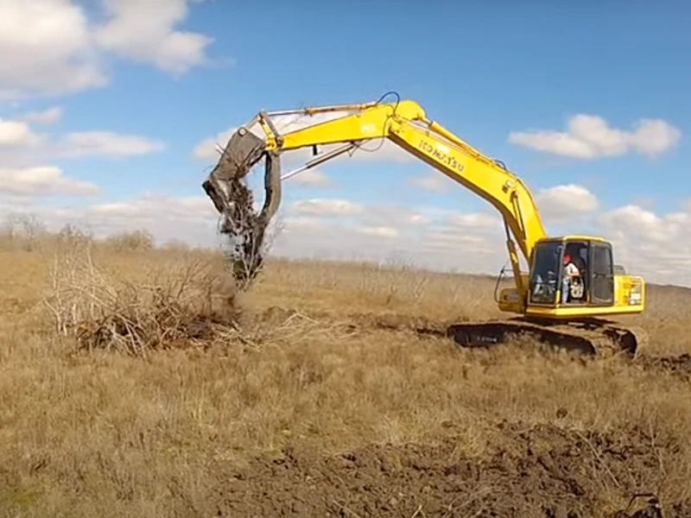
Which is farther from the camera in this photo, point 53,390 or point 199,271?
point 199,271

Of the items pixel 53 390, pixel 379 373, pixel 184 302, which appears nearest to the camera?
pixel 53 390

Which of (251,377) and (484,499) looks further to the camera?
(251,377)

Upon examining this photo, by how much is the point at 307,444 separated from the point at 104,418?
2235mm

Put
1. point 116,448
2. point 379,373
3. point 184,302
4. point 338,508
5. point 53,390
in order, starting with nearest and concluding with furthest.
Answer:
point 338,508 < point 116,448 < point 53,390 < point 379,373 < point 184,302

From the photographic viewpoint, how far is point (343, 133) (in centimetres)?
1424

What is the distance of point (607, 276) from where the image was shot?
51.2 feet

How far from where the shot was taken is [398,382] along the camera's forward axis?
11422 mm

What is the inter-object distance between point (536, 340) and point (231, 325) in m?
5.60

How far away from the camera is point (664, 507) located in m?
6.27

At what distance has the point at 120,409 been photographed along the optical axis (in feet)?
30.2

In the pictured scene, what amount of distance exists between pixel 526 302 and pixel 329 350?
403cm

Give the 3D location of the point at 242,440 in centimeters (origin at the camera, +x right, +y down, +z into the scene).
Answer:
(-102, 180, 828)

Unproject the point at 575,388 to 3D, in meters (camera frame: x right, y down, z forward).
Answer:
(3.20, 1.79, 11.59)

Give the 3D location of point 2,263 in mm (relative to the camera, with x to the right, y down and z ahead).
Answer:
(-17645, 244, 42875)

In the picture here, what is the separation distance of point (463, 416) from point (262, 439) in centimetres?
243

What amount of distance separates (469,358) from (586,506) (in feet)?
25.7

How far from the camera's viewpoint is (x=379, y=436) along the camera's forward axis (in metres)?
8.52

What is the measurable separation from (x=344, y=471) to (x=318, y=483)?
406mm

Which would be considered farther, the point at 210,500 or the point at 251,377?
the point at 251,377

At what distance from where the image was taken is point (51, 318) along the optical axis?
16.1m

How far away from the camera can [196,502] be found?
6.28 meters

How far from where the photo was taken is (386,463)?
752 cm
